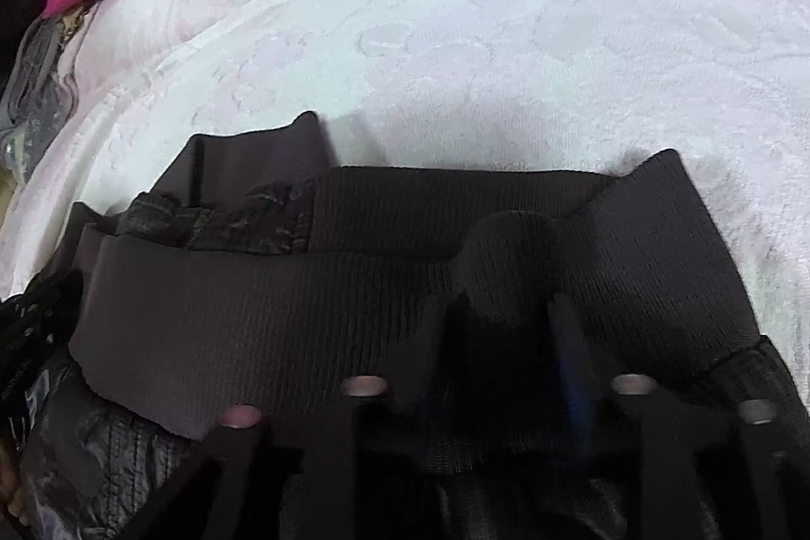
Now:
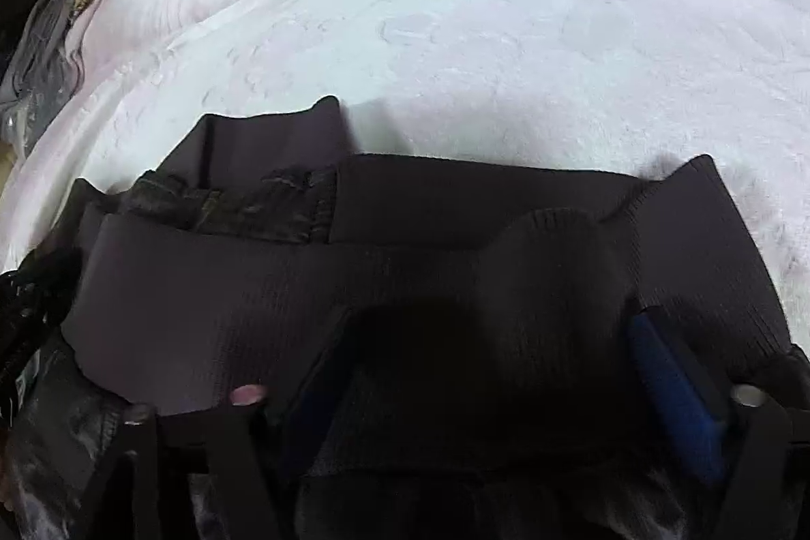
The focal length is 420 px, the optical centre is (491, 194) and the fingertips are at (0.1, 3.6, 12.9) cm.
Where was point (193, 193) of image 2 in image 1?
[185, 212]
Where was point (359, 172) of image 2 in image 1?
[335, 184]
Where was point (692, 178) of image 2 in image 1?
[656, 173]
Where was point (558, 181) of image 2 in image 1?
[524, 182]
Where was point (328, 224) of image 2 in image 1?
[307, 236]
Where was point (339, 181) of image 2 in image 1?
[317, 194]
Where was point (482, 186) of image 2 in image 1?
[453, 192]
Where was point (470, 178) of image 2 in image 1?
[439, 185]
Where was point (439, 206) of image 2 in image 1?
[412, 213]
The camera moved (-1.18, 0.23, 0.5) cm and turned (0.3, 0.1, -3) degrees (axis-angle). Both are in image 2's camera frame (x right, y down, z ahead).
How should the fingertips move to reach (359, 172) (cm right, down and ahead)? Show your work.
Same point in image 1: (335, 184)
Lens distortion: too large to triangulate
Estimated depth ≈ 16.3 cm
Right of the camera ≈ -5.3 cm
Down from the camera ≈ -0.9 cm
Offset = (right, down, depth) − fingertips = (-5.3, -0.9, 16.3) − (0.1, 3.6, 12.9) = (-5.4, -4.5, 3.4) cm
Between the fingers? no
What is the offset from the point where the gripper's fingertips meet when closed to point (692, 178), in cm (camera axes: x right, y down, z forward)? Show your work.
Same point in image 1: (656, 173)
Lens distortion: too large to triangulate
Estimated depth ≈ 13.8 cm
Right of the camera ≈ 7.2 cm
Down from the camera ≈ -0.5 cm
Offset = (right, down, depth) − fingertips = (7.2, -0.5, 13.8) − (0.1, 3.6, 12.9) = (7.1, -4.1, 0.9) cm
Between the fingers? no
